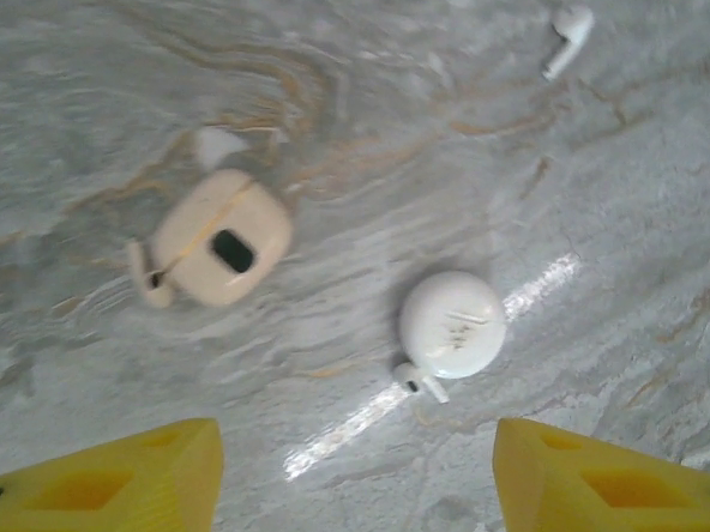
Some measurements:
depth of the point at (275, 483)
(1) 37.6 centimetres
(2) 22.6 centimetres
(2)
I need the actual distance from the point at (299, 247) to the point at (342, 384), not the on-screen one.
(1) 6.9 centimetres
(2) 4.7 centimetres
(3) 3.2 centimetres
(1)
What distance is the point at (342, 384) from the camera at?
(1) 42.6 centimetres
(2) 22.5 centimetres
(2)
How far away from the viewer does the point at (547, 316) sit?
(1) 16.5 centimetres
(2) 23.7 centimetres
(2)
How far into the scene is the point at (299, 247), counting from the camera?
(1) 21.3 centimetres
(2) 12.0 centimetres
(3) 6.8 centimetres
(4) 3.8 centimetres
(1)
I want to know how far the point at (547, 316) is from the point at (176, 195).
(1) 18.6 centimetres
(2) 29.1 centimetres
(1)
